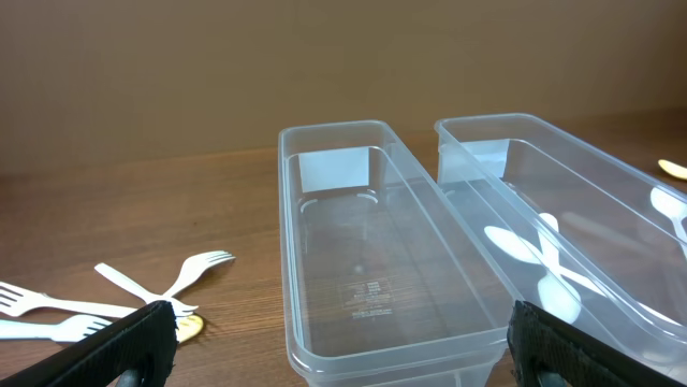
If the image were flipped only top to bottom, which side of the yellow spoon @ column 189, row 324 would the white fork @ column 79, row 326 be on, right or left?
1: left
2: right
-> 1
To get closer to the yellow spoon @ column 189, row 324, which way should the gripper slide sideways in the camera's view, right or left?
1: left
2: right
-> 1
